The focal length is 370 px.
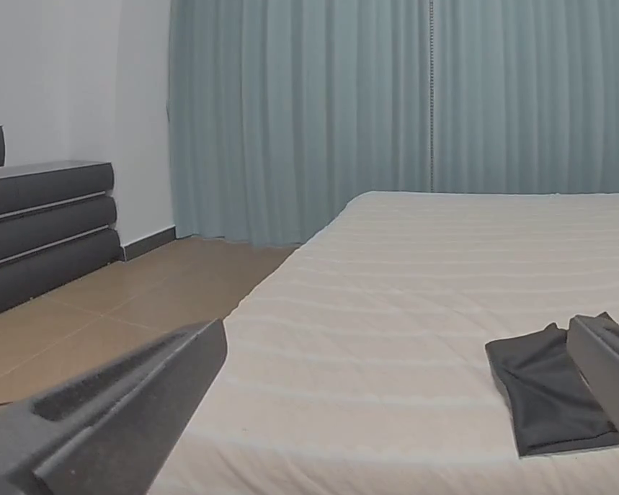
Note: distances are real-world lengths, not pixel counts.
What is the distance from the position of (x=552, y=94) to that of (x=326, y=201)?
141.1 centimetres

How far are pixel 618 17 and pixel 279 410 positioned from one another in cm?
233.3

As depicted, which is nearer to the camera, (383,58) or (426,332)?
(426,332)

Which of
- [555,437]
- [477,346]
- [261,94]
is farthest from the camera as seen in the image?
[261,94]

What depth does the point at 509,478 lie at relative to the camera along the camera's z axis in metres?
0.334

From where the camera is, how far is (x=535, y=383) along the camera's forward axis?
15.53 inches

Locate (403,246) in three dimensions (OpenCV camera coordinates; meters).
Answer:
(0.245, 0.003, 0.975)

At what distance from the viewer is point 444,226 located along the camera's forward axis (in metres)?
1.132

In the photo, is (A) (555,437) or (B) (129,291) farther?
(B) (129,291)

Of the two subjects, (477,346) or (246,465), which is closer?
(246,465)

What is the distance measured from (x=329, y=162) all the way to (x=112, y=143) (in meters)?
1.229

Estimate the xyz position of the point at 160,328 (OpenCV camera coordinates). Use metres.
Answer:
(-0.580, 0.325, 1.489)

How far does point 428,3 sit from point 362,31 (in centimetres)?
39.9

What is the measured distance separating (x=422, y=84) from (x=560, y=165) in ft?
2.943

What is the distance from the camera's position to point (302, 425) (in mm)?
426

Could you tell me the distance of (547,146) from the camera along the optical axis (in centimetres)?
167.8

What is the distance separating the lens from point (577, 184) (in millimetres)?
1693

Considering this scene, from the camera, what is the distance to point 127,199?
213.6 centimetres

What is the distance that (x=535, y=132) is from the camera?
1673mm

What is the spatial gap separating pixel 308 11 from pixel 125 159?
134.0cm

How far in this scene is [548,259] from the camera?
785mm

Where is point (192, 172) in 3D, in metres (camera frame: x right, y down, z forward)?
(-0.767, -0.453, 2.400)

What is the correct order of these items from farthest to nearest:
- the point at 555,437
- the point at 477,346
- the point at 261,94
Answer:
the point at 261,94
the point at 477,346
the point at 555,437
